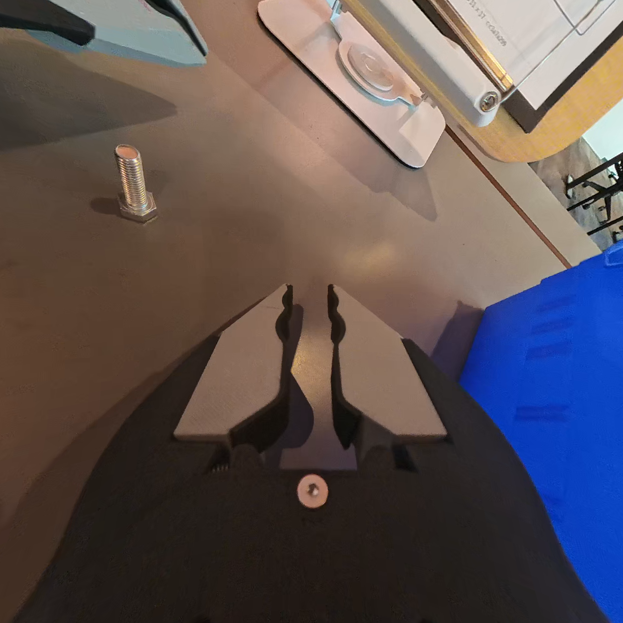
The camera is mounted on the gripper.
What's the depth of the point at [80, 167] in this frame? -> ~139 mm
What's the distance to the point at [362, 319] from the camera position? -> ~106 mm
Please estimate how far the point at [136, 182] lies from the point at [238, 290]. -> ~70 mm
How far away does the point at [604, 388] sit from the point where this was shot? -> ~120 mm
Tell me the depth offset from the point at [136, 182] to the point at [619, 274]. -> ~36 mm
